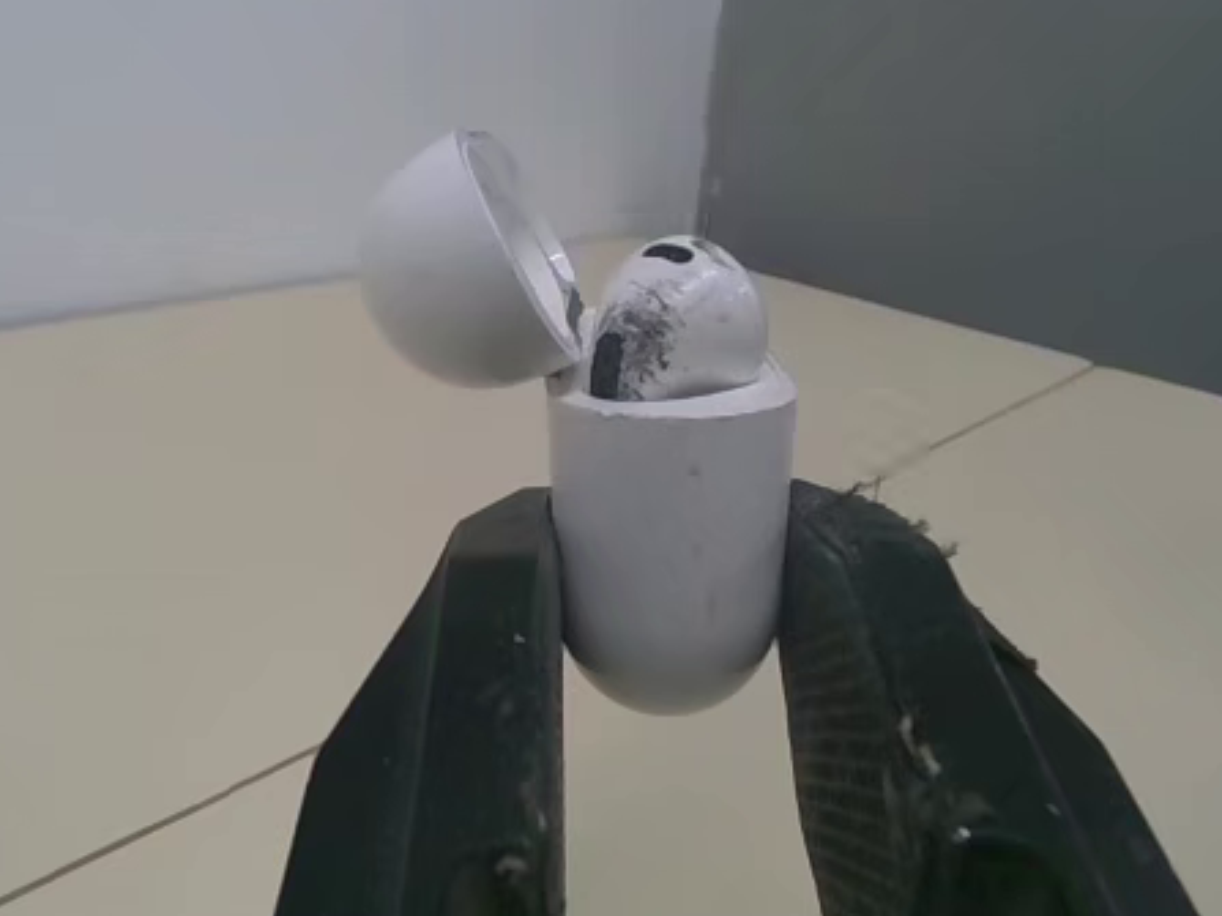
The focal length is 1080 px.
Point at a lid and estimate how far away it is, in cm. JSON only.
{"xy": [466, 280], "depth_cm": 7.9}
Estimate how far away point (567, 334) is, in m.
0.08
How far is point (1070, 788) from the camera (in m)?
0.06
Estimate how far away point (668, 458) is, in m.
0.08
